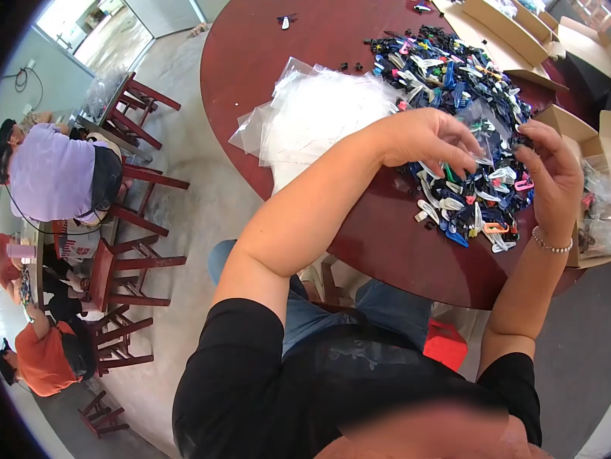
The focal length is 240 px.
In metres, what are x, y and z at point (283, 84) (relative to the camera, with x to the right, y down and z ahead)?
(-0.042, -0.236, 0.332)

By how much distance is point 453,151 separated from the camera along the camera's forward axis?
20.2cm

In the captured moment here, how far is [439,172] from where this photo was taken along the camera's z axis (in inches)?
10.23

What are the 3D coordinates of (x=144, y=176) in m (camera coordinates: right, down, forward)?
(-0.906, -0.287, 1.058)

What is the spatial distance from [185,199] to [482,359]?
1.529 meters

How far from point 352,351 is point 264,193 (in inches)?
9.75

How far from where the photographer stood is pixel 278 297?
27.4 cm

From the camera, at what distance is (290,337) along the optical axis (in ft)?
1.688

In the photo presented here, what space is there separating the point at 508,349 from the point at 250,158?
18.90 inches

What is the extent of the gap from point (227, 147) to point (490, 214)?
0.436 m

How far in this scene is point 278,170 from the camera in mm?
333

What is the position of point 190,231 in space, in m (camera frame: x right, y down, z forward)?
(-0.695, 0.013, 1.293)

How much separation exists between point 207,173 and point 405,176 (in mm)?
1278

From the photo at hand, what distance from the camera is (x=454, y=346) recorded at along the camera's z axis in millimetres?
763

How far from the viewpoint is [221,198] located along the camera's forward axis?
1.293 m

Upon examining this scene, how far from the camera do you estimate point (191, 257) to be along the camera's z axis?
1273 millimetres

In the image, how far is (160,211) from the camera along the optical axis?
1.340 meters
